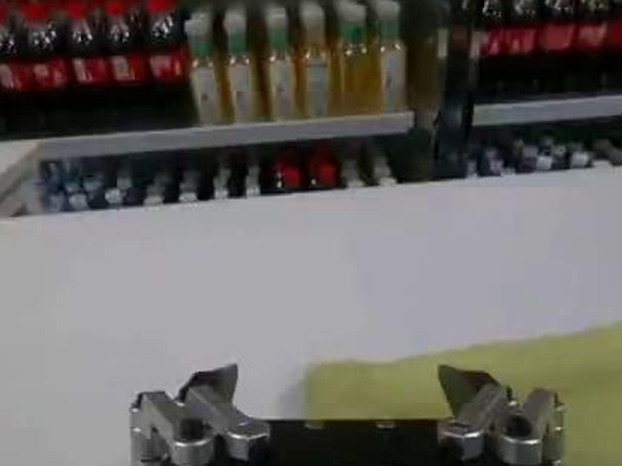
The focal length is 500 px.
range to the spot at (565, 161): 110 centimeters
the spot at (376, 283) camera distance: 36 centimeters
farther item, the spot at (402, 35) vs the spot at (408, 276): the spot at (402, 35)
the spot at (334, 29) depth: 96 centimeters
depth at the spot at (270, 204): 49 centimeters
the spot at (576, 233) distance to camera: 41 centimeters
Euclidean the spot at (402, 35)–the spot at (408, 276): 73 centimeters
